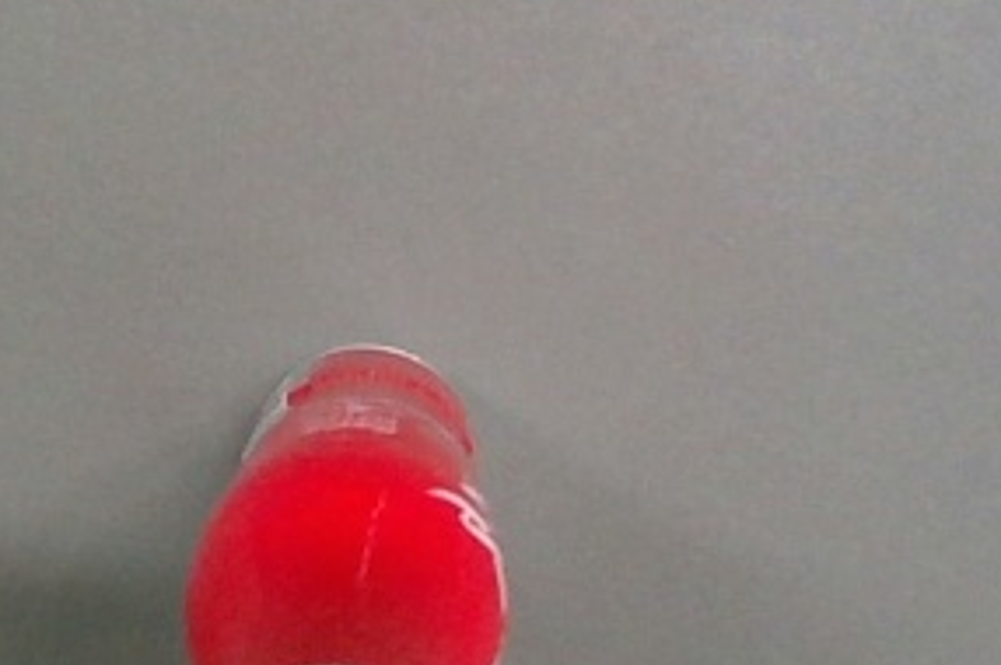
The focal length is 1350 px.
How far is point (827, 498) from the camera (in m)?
0.327
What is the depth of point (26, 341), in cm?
31.4
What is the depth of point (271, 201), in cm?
31.3
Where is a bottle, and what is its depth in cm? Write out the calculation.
Position in the image: (344, 600)
Opposite edges: (194, 663), (495, 663)
Apparent size = 495 - 194 = 301 px
Actual size ≈ 4.2 cm
Depth = focal length × actual size / apparent size = 1350 × 4.2 / 301 = 18.8 cm
